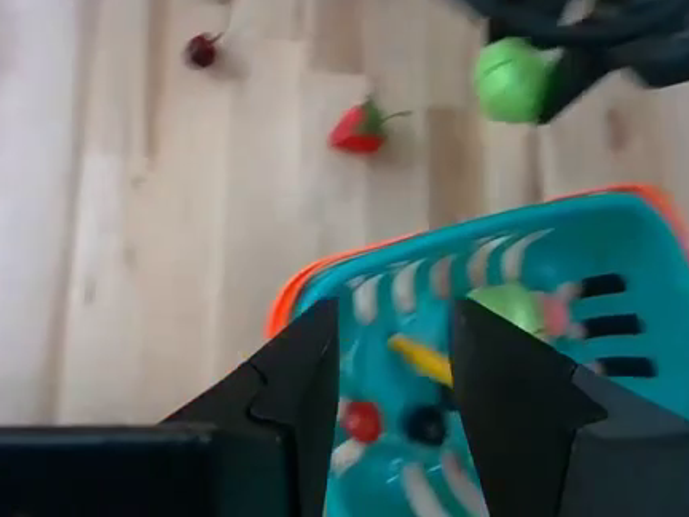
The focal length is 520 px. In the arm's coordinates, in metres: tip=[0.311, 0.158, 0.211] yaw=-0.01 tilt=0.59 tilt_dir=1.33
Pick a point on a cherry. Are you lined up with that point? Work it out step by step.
Cherry: at (361, 420)
Where the gripper would land: (320, 341)
Offset right in the picture: about 0.023 m
Offset up in the picture: about -0.046 m
Picture right, in the arm's axes = (cos(yaw), sin(yaw)) = (cos(-0.01), sin(-0.01)) = (1.000, -0.010)
Picture up, in the arm's axes = (-sin(yaw), cos(yaw)) = (0.010, 1.000)
Move = offset right * picture right + offset up * picture up = 0.023 * (1.000, -0.010) + (-0.046) * (0.010, 1.000) = (0.023, -0.046) m
Target = tip + move = (0.311, 0.158) + (0.023, -0.046) = (0.334, 0.112) m
Distance to move = sqrt(0.023^2 + (-0.046)^2) = 0.051 m
Lined up (within 0.02 m)? 0.051 >= 0.02, so no
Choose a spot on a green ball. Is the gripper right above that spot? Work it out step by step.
Green ball: at (509, 72)
Where the gripper would land: (320, 341)
Offset right in the picture: about 0.100 m
Offset up in the picture: about 0.149 m
Picture right, in the arm's axes = (cos(yaw), sin(yaw)) = (cos(-0.01), sin(-0.01)) = (1.000, -0.010)
Picture up, in the arm's axes = (-sin(yaw), cos(yaw)) = (0.010, 1.000)
Move = offset right * picture right + offset up * picture up = 0.100 * (1.000, -0.010) + 0.149 * (0.010, 1.000) = (0.101, 0.148) m
Target = tip + move = (0.311, 0.158) + (0.101, 0.148) = (0.412, 0.306) m
Distance to move = sqrt(0.101^2 + 0.148^2) = 0.179 m
Lined up (within 0.02 m)? 0.179 >= 0.02, so no
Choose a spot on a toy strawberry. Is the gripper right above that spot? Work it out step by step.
Toy strawberry: at (358, 136)
Where the gripper would land: (320, 341)
Offset right in the picture: about 0.021 m
Offset up in the picture: about 0.128 m
Picture right, in the arm's axes = (cos(yaw), sin(yaw)) = (cos(-0.01), sin(-0.01)) = (1.000, -0.010)
Picture up, in the arm's axes = (-sin(yaw), cos(yaw)) = (0.010, 1.000)
Move = offset right * picture right + offset up * picture up = 0.021 * (1.000, -0.010) + 0.128 * (0.010, 1.000) = (0.022, 0.128) m
Target = tip + move = (0.311, 0.158) + (0.022, 0.128) = (0.333, 0.286) m
Distance to move = sqrt(0.022^2 + 0.128^2) = 0.130 m
Lined up (within 0.02 m)? 0.130 >= 0.02, so no
